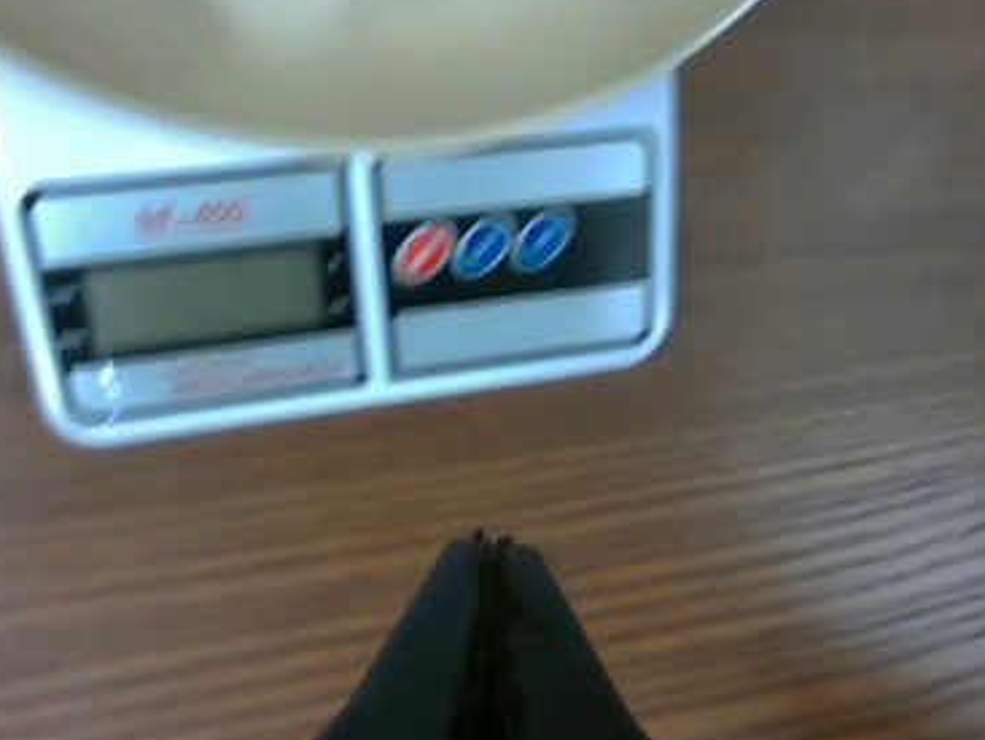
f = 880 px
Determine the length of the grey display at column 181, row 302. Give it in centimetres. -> I'd say 5.1 centimetres.
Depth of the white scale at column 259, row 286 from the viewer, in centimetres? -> About 19.7 centimetres.
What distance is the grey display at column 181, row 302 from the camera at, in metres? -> 0.194 metres, roughly.
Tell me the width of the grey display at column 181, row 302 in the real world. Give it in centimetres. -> 1.9 centimetres
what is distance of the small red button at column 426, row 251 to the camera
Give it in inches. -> I'd say 8.0 inches.
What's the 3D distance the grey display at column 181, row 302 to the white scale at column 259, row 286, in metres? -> I get 0.017 metres.
